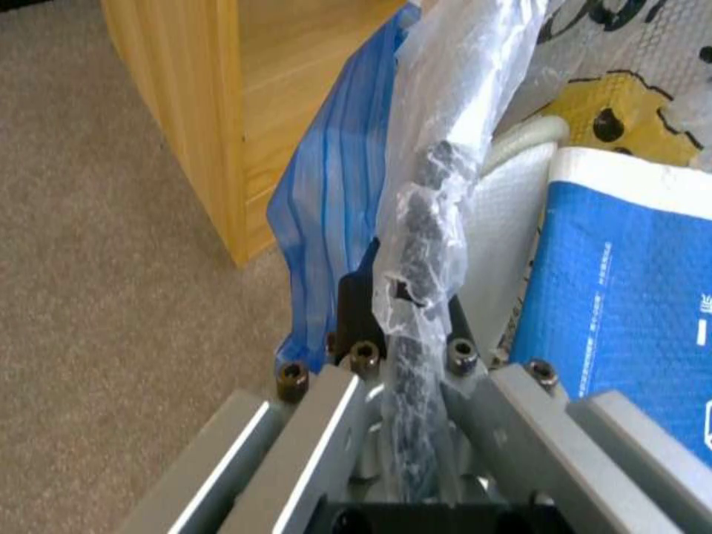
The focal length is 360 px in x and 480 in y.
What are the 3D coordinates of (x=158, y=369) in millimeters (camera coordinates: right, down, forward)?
(-217, 85, 395)

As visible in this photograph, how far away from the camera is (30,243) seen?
0.422 m

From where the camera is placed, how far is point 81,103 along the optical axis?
52.2cm

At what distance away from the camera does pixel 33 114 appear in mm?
496

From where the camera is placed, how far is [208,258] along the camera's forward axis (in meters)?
0.464

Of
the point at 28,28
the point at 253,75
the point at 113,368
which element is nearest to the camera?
the point at 113,368

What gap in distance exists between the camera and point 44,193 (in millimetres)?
452

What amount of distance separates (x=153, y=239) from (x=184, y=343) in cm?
11.9

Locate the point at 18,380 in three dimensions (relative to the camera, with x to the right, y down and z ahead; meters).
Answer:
(-0.341, 0.087, 0.361)

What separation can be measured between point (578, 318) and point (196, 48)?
33.1cm

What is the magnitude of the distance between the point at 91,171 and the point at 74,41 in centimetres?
21.2

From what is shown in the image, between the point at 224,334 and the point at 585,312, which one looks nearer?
the point at 585,312

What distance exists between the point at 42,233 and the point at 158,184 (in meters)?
0.136

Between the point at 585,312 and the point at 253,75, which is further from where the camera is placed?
the point at 253,75

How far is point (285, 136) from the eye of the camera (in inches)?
17.64

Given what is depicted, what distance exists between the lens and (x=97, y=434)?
358 millimetres

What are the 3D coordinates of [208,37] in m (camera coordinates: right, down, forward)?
(-0.119, -0.139, 0.291)

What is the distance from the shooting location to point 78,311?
402mm

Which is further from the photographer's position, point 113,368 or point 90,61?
point 90,61

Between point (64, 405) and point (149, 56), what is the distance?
312 millimetres

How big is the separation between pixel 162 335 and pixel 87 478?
122 millimetres

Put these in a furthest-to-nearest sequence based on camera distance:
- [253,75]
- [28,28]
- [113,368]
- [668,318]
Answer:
1. [28,28]
2. [253,75]
3. [113,368]
4. [668,318]

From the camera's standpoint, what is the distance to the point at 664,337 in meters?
0.138
